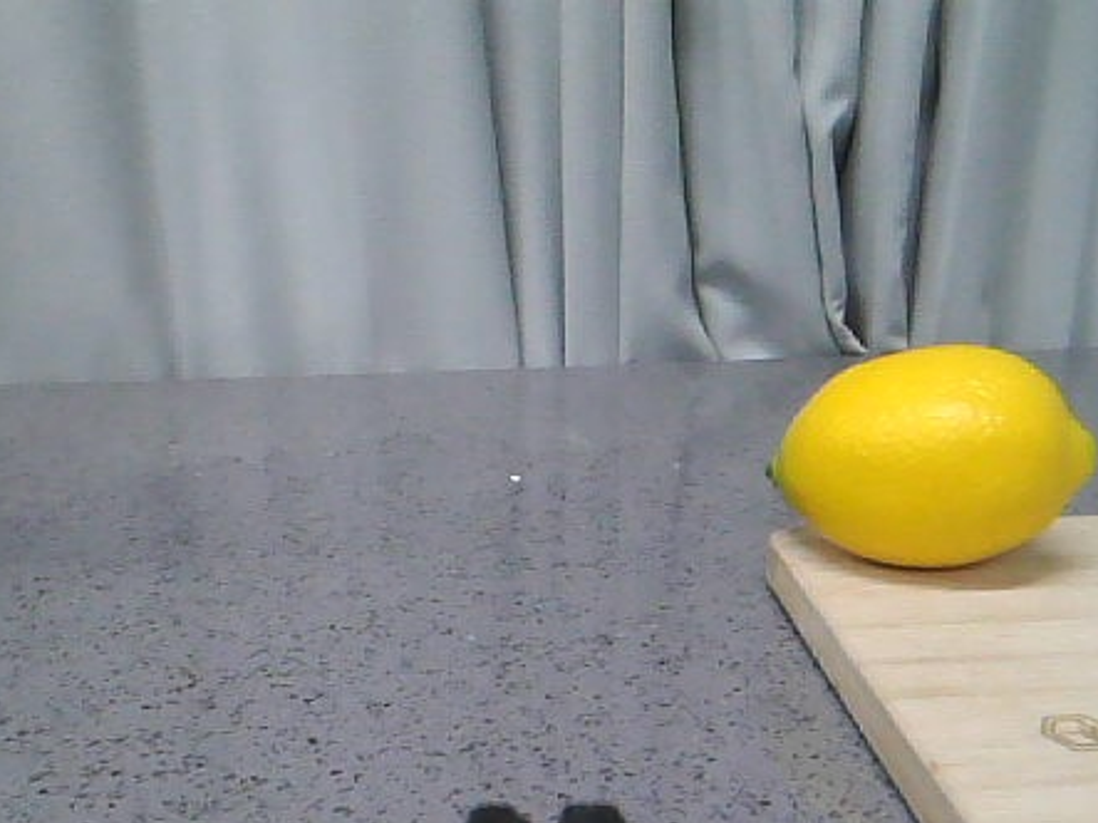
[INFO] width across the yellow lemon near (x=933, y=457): 0.073m.
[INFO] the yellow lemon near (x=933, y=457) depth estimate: 0.341m.
